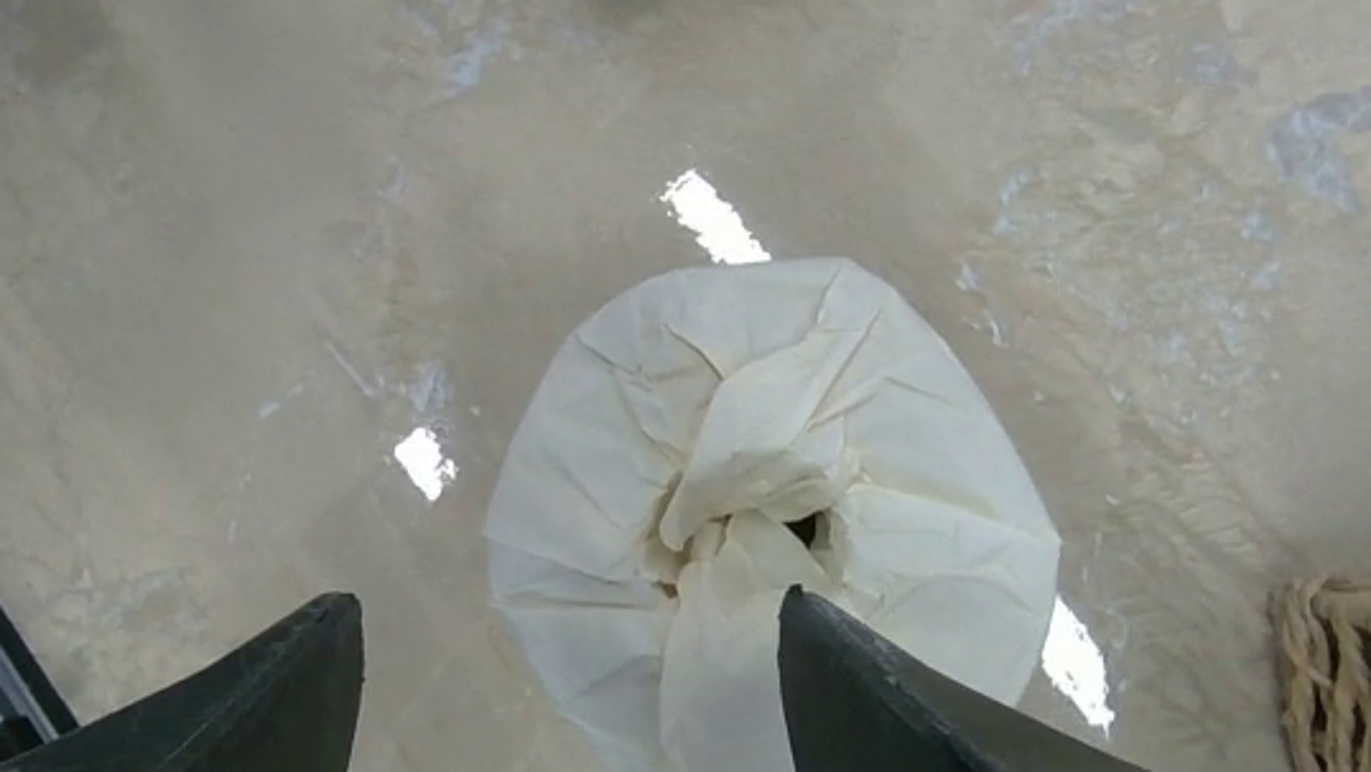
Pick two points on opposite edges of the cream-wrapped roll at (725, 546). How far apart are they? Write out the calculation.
True size ≈ 10.2 cm
Endpoints: (527, 653), (987, 407)
Size in the image = sqrt((987 - 527)^2 + (653 - 407)^2) = 522 px
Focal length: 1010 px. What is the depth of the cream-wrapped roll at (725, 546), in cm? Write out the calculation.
Distance = focal length * true size / size in the image = 1010 * 10.2 / 522 = 19.7 cm
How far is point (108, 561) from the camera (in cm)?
35.6
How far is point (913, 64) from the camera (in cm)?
29.9
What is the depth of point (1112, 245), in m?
0.286
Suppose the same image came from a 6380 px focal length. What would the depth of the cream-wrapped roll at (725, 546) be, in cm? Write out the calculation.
Distance = focal length * true size / size in the image = 6380 * 10.2 / 522 = 124.7 cm
